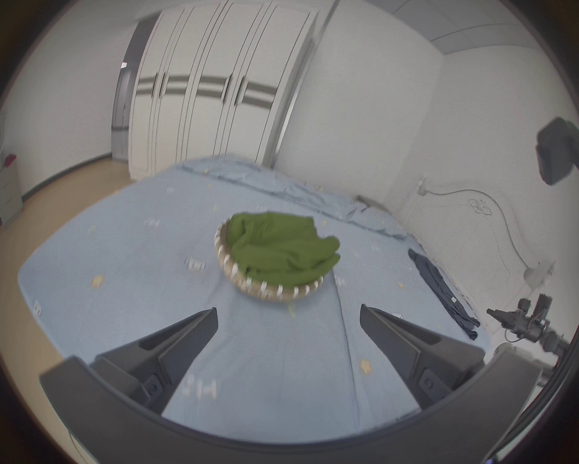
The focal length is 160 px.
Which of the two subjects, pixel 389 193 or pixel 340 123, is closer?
pixel 340 123

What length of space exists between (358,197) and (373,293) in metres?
1.657

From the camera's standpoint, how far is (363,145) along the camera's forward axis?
62.69 inches

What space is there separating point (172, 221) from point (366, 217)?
105.1 centimetres

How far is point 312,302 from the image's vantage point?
1.192 ft

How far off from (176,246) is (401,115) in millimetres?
2397

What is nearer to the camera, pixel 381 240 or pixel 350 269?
pixel 350 269

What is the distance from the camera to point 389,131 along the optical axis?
147.6 centimetres

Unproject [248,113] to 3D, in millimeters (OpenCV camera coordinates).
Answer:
(-333, -961, 1054)

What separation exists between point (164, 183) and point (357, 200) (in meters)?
1.971

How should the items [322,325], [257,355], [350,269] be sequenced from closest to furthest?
[257,355] < [322,325] < [350,269]

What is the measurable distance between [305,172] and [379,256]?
1405 mm

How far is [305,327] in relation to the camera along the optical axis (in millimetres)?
301

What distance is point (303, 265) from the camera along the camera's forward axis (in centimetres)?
32.6

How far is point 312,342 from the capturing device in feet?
0.903

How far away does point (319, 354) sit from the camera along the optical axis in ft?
0.842

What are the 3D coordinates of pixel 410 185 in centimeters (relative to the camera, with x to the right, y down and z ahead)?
(138.1, -52.9, 145.6)

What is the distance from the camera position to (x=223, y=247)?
29.3cm

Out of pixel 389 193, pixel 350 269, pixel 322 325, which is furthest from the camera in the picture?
pixel 389 193

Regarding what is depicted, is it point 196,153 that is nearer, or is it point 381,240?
point 381,240

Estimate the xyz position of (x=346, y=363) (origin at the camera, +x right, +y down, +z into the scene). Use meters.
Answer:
(0.118, 0.270, 0.250)

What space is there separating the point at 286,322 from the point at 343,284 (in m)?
0.231

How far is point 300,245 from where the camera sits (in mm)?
353
